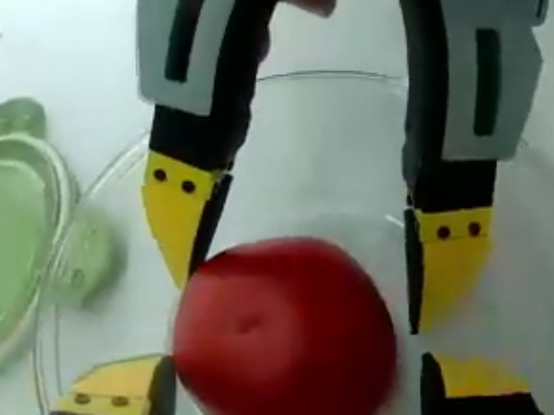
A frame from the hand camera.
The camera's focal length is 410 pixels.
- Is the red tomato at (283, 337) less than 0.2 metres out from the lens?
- Yes
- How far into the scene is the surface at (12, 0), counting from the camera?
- 0.384 metres
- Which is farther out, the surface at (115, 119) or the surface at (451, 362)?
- The surface at (115, 119)
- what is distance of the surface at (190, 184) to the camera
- 0.121 metres
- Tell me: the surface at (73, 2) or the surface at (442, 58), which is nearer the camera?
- The surface at (442, 58)
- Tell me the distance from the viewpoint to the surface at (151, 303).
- 0.170 metres
